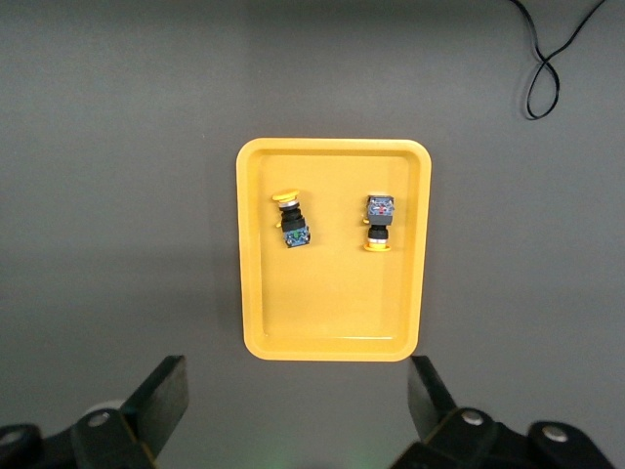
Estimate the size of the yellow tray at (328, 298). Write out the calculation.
Physical span ≈ 33.2 cm
Opposite edges: (331, 360), (333, 140)
Apparent span = √((333 - 331)² + (360 - 140)²) = 220 px
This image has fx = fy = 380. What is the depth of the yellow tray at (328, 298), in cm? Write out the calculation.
Distance = focal length · physical span / apparent span = 380 · 33.2 / 220 = 57.3 cm
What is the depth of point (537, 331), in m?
0.59
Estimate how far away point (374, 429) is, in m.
0.64
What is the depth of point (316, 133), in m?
0.53
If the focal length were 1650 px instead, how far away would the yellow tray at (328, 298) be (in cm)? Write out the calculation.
Distance = focal length · physical span / apparent span = 1650 · 33.2 / 220 = 249.0 cm
